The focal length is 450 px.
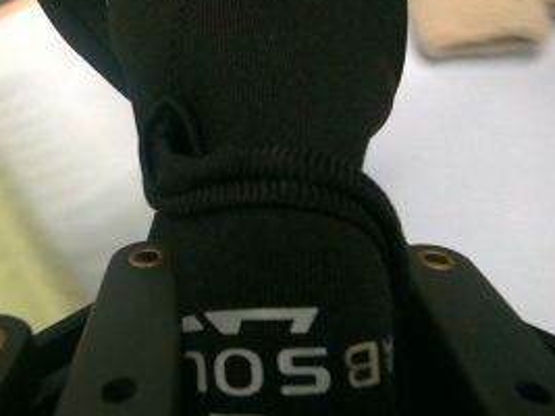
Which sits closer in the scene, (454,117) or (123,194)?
(123,194)

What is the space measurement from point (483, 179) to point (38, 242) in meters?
0.25

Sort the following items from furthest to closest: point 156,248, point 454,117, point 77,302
point 454,117 > point 77,302 > point 156,248

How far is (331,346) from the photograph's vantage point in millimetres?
65

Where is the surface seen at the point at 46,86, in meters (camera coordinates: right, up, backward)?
(-0.151, 0.080, -0.281)

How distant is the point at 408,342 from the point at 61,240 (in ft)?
0.70

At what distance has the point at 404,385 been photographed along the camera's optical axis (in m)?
0.08

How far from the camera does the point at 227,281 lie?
2.69 inches

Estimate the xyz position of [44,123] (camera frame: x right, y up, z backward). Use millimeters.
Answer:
(-146, 53, -269)

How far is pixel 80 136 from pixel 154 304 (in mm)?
229

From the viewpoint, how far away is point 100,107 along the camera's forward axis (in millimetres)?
275

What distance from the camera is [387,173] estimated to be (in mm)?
259

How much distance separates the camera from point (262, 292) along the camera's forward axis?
0.07 m

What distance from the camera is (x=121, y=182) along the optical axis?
254mm

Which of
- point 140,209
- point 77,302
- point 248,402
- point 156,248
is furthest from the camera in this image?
point 140,209

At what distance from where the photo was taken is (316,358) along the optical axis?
6.4 cm

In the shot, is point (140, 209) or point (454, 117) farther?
point (454, 117)

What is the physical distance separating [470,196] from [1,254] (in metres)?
0.26

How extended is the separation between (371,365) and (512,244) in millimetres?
206

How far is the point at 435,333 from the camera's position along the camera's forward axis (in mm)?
70

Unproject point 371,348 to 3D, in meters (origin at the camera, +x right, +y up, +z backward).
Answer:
(0.013, -0.020, -0.067)

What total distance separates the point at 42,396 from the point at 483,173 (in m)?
0.25
